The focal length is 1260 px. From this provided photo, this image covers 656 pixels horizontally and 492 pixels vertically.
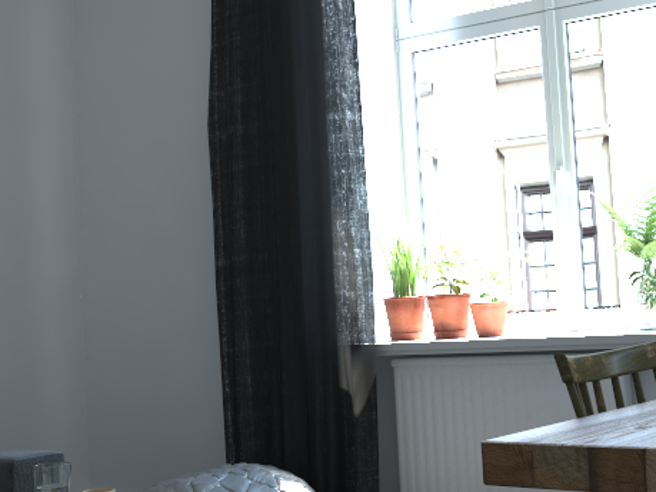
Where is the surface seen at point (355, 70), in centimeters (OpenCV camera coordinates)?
(11, -69, 491)

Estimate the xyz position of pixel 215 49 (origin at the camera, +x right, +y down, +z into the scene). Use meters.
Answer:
(-0.47, -0.83, 5.35)

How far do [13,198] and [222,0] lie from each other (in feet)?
4.42

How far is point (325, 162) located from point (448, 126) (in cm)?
66

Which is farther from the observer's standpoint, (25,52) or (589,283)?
(25,52)

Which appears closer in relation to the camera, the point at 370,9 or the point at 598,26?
the point at 598,26

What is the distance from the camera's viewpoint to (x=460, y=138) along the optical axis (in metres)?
5.31

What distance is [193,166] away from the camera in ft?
18.4

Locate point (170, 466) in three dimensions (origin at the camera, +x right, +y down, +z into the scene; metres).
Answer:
(-0.68, 0.97, 5.69)

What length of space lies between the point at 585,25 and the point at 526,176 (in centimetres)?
66

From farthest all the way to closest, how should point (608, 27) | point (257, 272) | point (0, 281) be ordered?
1. point (0, 281)
2. point (257, 272)
3. point (608, 27)

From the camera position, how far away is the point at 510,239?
5148 millimetres

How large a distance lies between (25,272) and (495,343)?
234 cm

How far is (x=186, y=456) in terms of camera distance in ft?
18.5

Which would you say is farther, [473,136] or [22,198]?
[22,198]

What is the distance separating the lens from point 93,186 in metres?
6.02

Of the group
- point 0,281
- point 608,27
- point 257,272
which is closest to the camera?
point 608,27

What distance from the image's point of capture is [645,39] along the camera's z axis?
15.6ft

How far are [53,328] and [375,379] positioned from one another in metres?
1.80

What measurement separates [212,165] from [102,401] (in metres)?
1.34

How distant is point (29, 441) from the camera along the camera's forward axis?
5.79m

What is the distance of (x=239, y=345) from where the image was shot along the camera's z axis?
17.0 ft

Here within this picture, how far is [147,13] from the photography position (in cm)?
580
